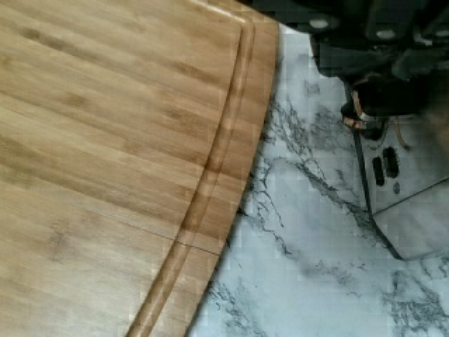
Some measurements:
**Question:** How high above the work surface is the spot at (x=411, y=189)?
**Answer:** Relative to the work surface, the height of the spot at (x=411, y=189) is 75 mm.

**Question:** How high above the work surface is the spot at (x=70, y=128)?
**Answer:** Measured up from the work surface, the spot at (x=70, y=128) is at 17 mm.

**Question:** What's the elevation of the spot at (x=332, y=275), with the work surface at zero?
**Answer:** The spot at (x=332, y=275) is 0 mm above the work surface.

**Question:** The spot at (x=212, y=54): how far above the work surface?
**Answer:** The spot at (x=212, y=54) is 18 mm above the work surface.

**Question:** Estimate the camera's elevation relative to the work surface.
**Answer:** The camera is 260 mm above the work surface.

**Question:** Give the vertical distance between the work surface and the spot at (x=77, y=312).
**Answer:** Relative to the work surface, the height of the spot at (x=77, y=312) is 17 mm.

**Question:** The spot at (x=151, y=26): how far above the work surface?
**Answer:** Relative to the work surface, the height of the spot at (x=151, y=26) is 18 mm.

